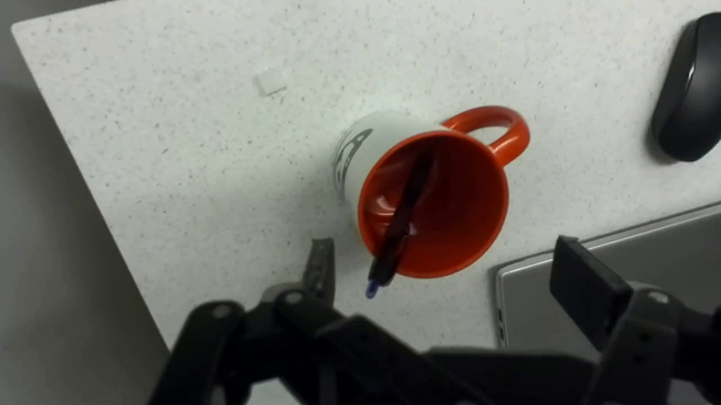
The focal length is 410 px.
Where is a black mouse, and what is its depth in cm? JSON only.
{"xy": [687, 114], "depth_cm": 31.7}
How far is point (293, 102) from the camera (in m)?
0.279
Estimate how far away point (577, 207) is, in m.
0.351
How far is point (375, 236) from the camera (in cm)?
23.8
